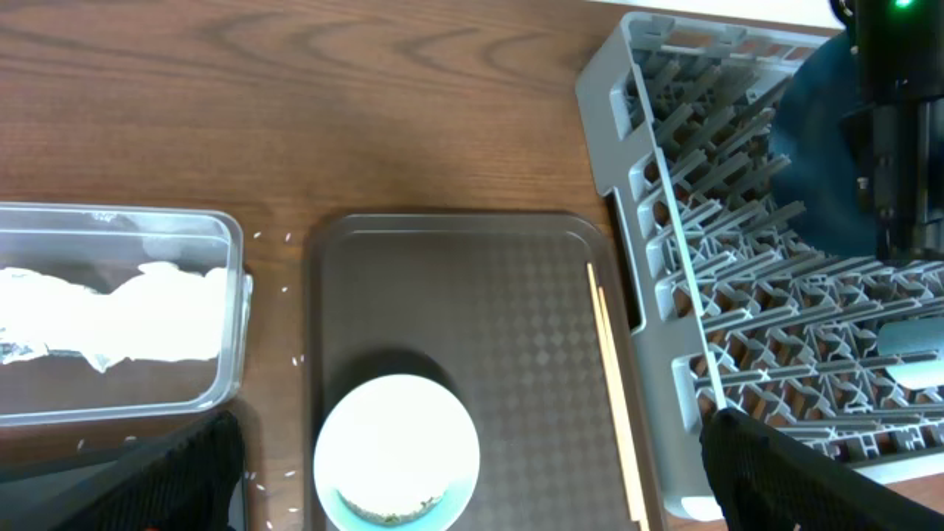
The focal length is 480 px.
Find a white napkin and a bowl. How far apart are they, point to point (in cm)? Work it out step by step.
White napkin: pixel (120, 309), depth ~ 35.0 cm
Bowl: pixel (394, 452), depth ~ 37.9 cm
Difference across the image ~ 22.9 cm
Depth difference = 37.9 - 35.0 = 2.9 cm
Straight-line distance = sqrt(difference across the image**2 + depth difference**2) = sqrt(22.9**2 + 2.9**2) = 23.1 cm
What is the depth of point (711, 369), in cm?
38.2
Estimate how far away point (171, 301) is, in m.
0.355
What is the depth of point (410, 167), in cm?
48.5
